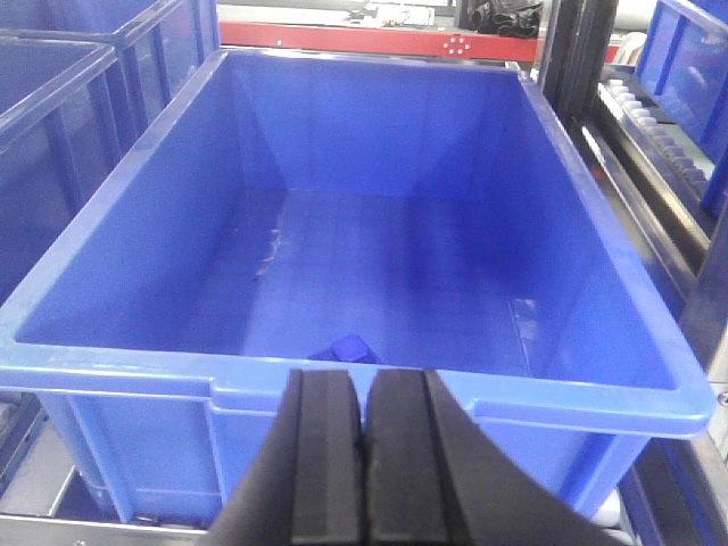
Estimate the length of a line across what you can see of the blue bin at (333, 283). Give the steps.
Real span ≈ 35.7 cm
Edge pixels: (16, 290), (649, 277)
Span in the image = sqrt((649 - 16)^2 + (290 - 277)^2) = 633 px
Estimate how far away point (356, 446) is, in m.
0.087
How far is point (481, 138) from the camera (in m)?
0.669
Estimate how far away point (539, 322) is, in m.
0.477
